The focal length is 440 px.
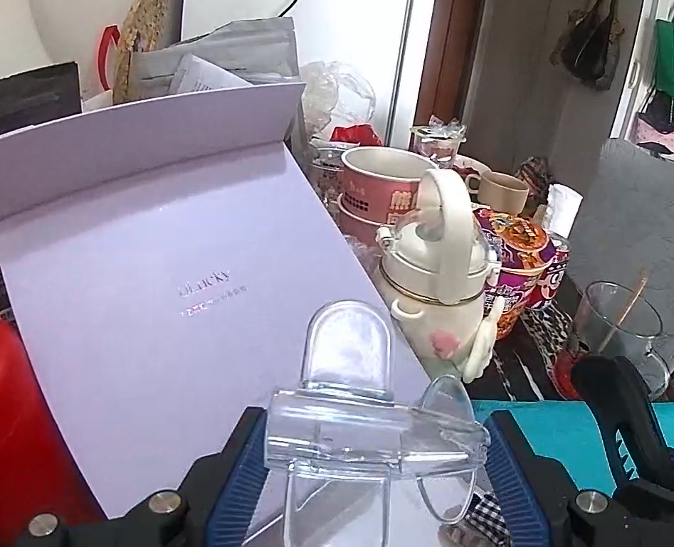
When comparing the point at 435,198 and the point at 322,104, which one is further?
the point at 322,104

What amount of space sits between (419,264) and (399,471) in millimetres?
207

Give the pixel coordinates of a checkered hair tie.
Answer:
[475,515]

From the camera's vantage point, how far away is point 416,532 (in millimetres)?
252

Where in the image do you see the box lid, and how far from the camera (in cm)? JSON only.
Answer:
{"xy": [162, 277], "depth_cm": 23.5}

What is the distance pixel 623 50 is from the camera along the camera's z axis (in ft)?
4.70

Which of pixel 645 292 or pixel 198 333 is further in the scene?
pixel 645 292

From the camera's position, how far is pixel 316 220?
30.6 cm

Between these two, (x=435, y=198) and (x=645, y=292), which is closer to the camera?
(x=435, y=198)

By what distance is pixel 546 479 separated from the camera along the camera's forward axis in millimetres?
77

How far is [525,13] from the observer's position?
8.261ft

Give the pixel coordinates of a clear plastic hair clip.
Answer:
(354, 433)

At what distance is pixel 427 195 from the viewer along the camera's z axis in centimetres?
32.2

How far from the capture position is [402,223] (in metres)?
0.31

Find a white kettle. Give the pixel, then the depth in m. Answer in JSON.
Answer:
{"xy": [440, 277], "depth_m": 0.280}

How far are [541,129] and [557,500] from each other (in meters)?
2.74

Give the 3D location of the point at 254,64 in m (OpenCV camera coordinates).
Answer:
(-0.090, -0.221, 0.420)

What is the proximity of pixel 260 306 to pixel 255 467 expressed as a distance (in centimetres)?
16.3

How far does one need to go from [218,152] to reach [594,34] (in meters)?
2.10

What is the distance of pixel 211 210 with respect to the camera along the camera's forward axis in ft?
0.88

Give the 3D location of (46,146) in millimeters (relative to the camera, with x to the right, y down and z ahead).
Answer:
(-155, -70, 189)
